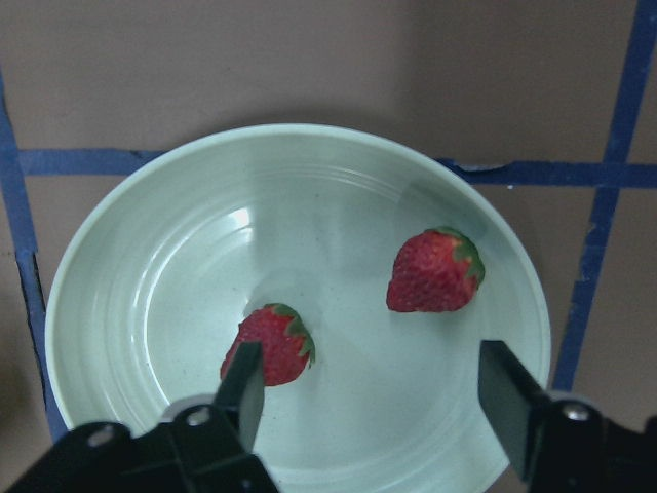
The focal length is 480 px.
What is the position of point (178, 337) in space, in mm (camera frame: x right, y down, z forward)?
(-68, 39, 204)

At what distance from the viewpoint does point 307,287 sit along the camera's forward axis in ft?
0.651

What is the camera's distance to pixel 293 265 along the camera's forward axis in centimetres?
19.5

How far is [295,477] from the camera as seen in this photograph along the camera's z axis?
22.9 centimetres

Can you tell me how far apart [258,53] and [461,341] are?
141mm

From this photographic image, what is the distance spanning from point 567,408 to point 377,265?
9.9 cm

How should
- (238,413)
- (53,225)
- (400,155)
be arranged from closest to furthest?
(238,413)
(400,155)
(53,225)

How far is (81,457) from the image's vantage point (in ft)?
0.301

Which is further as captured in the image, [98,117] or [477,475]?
[477,475]

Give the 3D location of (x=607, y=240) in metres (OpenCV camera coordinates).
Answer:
(0.113, -0.002, 0.200)

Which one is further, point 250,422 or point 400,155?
point 400,155

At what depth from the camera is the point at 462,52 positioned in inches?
6.86

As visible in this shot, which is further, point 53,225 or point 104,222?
point 53,225

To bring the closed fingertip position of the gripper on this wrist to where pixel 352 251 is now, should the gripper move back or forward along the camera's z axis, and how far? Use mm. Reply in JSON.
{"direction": "forward", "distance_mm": 34}

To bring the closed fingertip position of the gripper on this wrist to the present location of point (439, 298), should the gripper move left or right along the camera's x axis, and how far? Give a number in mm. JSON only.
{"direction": "right", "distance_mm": 26}

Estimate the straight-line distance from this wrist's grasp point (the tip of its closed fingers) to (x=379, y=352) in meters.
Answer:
0.051

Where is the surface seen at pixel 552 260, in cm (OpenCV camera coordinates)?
(9.1, 0.6, 20.3)

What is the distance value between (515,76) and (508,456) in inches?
5.14

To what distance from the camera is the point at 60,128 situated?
0.181 metres

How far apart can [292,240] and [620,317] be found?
149 millimetres

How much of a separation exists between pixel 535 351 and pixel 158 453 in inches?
5.84

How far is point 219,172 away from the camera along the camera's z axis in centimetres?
17.2

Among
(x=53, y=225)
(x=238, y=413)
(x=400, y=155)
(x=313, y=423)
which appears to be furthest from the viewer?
(x=313, y=423)

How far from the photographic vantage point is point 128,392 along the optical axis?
0.208 metres

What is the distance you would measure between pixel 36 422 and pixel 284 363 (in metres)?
0.132

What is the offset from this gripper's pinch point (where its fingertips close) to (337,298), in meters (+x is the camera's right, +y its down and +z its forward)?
(-0.011, -0.016, 0.041)

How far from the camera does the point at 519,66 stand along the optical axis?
6.94 inches
